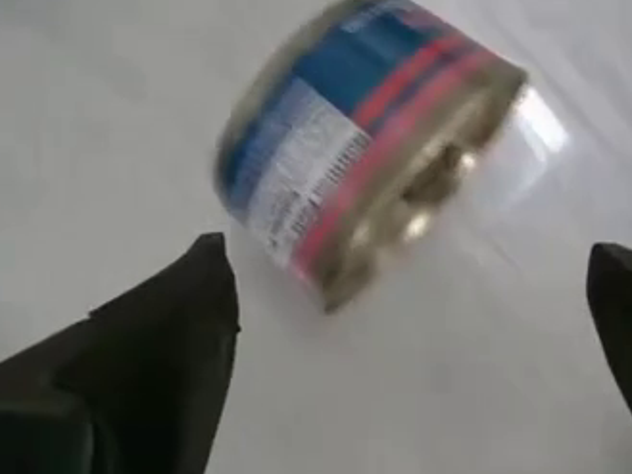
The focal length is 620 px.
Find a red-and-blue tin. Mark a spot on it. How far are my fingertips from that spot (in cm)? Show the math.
Where the fingertips would meet: pixel (424, 263), depth: about 10.9 cm
Red-and-blue tin: pixel (364, 146), depth: about 11.7 cm
Forward = object depth - fingertip depth = 11.7 - 10.9 = 0.8 cm
Right of the fingertips: about -1.1 cm
Down from the fingertips: about -2.1 cm
Total distance = sqrt(forward^2 + right^2 + down^2) = sqrt(0.8^2 + (-1.1)^2 + (-2.1)^2) = 2.5 cm
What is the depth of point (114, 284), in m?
0.22
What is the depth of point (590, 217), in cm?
20.6
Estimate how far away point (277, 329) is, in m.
0.21
